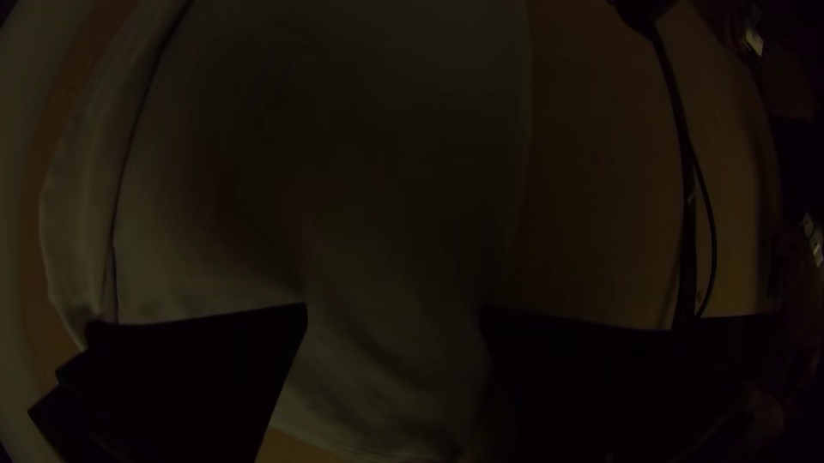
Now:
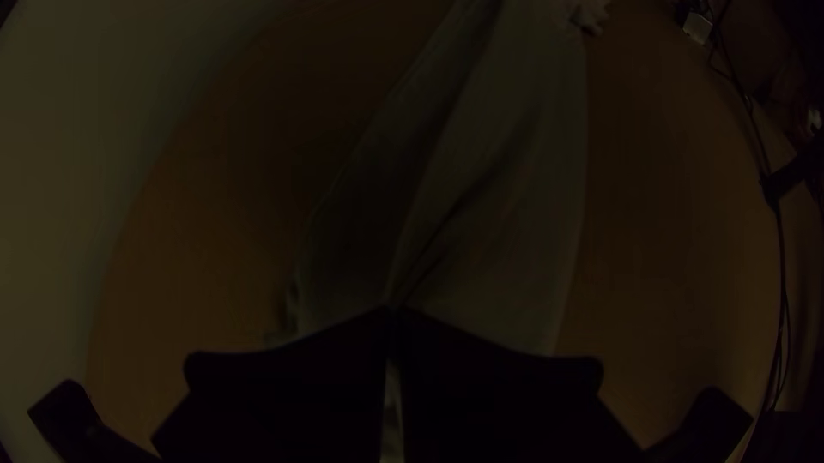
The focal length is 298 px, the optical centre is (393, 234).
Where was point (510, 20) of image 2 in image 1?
out of view
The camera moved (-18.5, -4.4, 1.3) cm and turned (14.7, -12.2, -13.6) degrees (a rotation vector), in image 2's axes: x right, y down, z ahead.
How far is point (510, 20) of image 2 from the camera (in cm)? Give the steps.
In image 1: out of view, so can't triangulate
Estimated depth ≈ 21.6 cm
